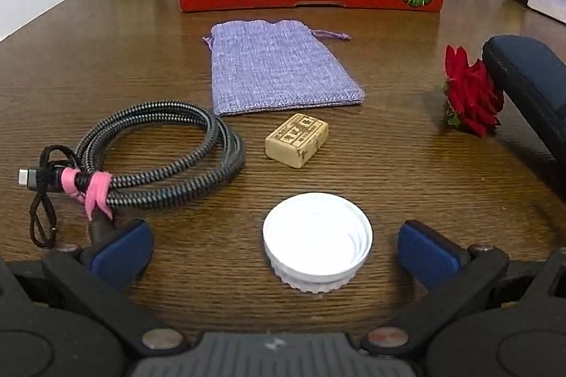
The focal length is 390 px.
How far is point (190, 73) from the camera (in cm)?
28.7
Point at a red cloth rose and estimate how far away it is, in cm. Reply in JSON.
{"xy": [471, 96], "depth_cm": 20.6}
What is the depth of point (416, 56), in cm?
31.9
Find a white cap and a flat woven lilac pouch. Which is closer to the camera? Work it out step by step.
White cap: pixel (317, 248), depth ≈ 13.4 cm
Flat woven lilac pouch: pixel (278, 69), depth ≈ 28.2 cm
Compare the depths: 13.4 < 28.2
Answer: white cap
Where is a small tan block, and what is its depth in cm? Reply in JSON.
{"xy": [296, 140], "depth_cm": 19.4}
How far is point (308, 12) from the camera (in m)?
0.416
